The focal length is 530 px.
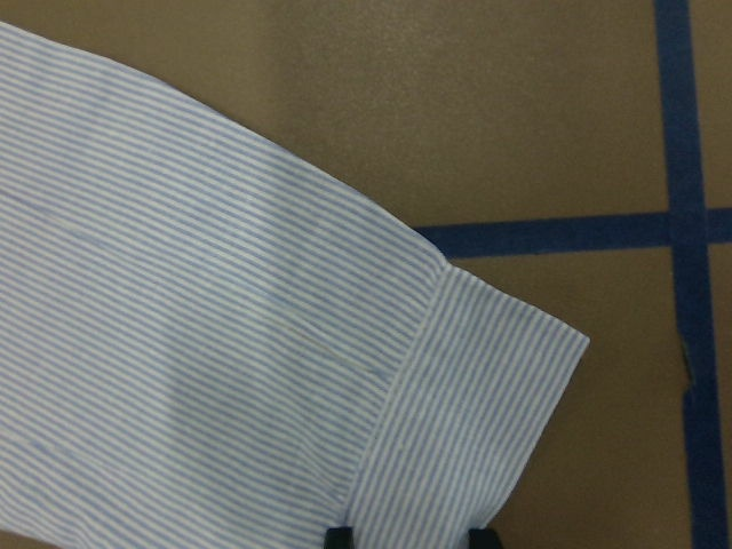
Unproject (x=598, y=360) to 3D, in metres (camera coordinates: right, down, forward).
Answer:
(0.066, 0.025, 0.150)

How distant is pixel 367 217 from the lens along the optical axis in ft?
0.51

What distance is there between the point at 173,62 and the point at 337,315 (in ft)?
0.31

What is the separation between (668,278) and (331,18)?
0.409 feet

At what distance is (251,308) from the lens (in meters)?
0.16

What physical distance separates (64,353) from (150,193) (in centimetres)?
5.6

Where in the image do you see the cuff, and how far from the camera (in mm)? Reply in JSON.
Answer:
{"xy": [480, 423], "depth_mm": 151}

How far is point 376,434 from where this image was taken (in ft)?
0.50

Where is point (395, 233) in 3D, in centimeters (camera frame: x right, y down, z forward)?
(0.8, -1.1, 15.6)

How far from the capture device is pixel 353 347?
156 mm

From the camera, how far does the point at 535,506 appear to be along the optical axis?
0.15 meters

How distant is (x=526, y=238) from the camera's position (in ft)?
0.50

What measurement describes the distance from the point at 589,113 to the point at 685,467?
10.3 centimetres

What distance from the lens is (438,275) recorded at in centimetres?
15.4

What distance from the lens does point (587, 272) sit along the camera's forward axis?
0.15m
